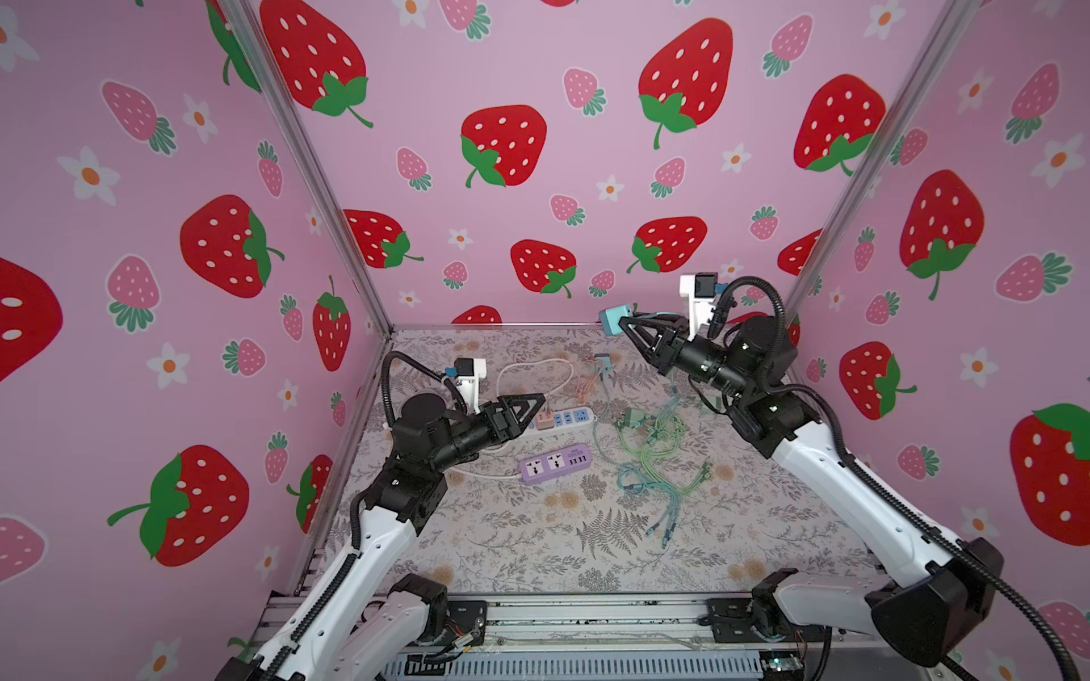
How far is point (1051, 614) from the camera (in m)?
0.579
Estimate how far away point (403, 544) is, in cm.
51.5
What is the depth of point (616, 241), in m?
1.073
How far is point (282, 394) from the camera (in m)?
0.820
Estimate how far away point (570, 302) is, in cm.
121.9
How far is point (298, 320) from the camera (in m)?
0.871
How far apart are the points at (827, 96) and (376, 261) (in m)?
1.084
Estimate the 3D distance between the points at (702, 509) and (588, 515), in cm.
24.6
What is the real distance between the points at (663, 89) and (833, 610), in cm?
91.7
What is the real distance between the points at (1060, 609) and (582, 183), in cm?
105.6
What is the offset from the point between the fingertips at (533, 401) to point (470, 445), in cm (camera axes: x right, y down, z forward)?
-8.7, 5.7, -8.7
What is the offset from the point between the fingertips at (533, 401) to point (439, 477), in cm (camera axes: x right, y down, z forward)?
-11.7, 9.1, -14.0
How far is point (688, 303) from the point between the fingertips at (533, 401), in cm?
29.7
